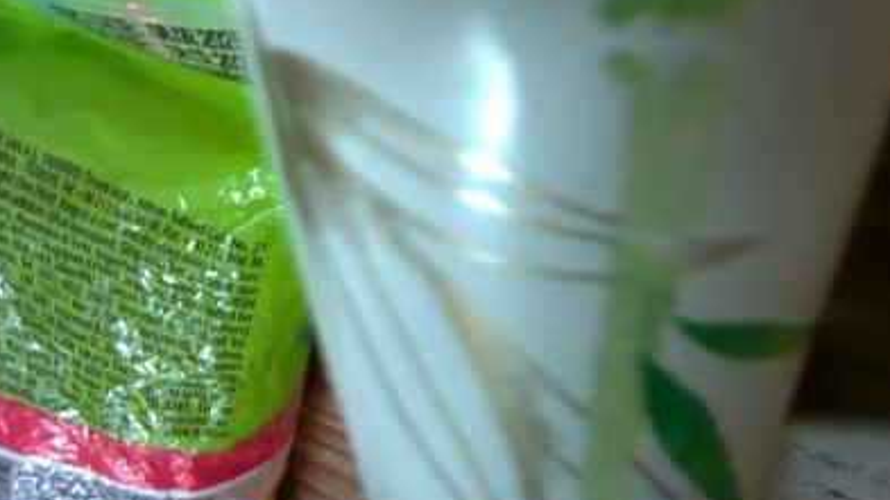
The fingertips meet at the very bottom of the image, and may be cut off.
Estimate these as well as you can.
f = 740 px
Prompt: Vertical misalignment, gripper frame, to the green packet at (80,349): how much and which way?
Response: Up 1.0 centimeters.

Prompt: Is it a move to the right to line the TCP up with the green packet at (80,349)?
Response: No.

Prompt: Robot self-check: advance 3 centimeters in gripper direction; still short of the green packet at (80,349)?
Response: No.

